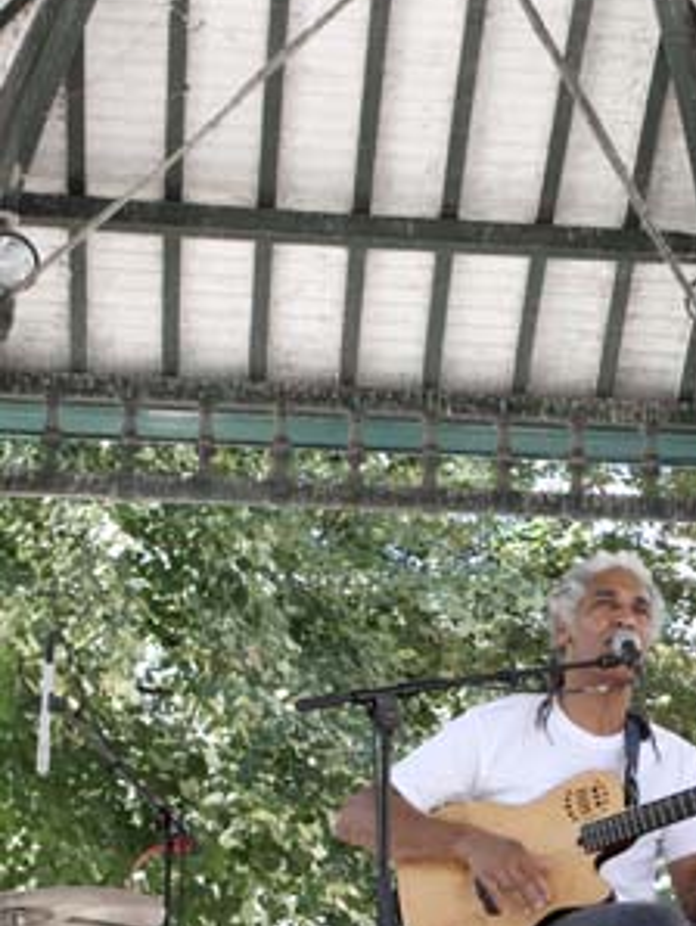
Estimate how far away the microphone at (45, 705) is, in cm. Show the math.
Opposite edges: (51, 631), (41, 778)
True span across the view ≈ 38.8 cm
Span in pixels = sqrt((51 - 41)^2 + (778 - 631)^2) = 147 px
Focal length ≈ 2460 px
Depth = focal length * true span / span in pixels = 2460 * 38.8 / 147 = 649.3 cm
